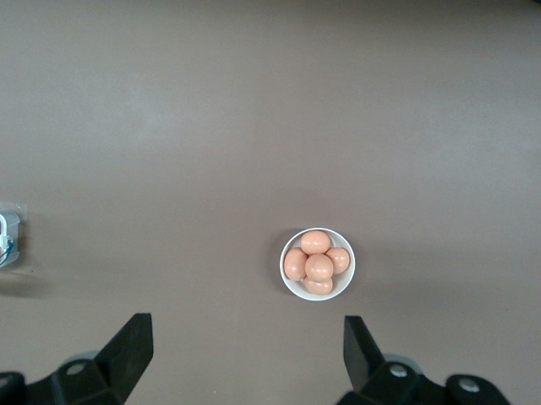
Q1. Is the gripper to the right or left of the egg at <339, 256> in the image?
A1. left

Q2. Given the fingertips' 30 cm straight-line range, does the white bowl at <341, 280> lie in range?
A2. nope

Q3. Is a 52 cm forward movement of the gripper going to overshoot the egg with the fingertips?
A3. yep

